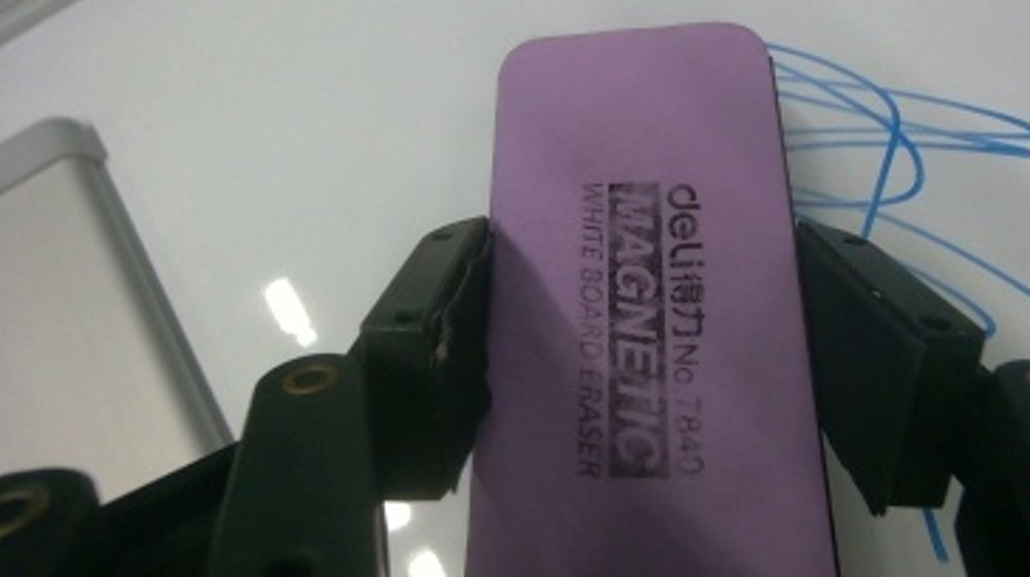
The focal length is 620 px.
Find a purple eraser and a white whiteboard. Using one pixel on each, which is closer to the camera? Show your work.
Purple eraser: at (649, 473), depth ≈ 7.9 cm
White whiteboard: at (278, 63), depth ≈ 16.4 cm
Compare the depths: 7.9 < 16.4
Answer: purple eraser
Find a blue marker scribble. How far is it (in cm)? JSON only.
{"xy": [855, 120], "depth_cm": 13.5}
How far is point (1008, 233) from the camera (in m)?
0.122
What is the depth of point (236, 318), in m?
0.138
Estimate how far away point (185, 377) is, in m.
0.135
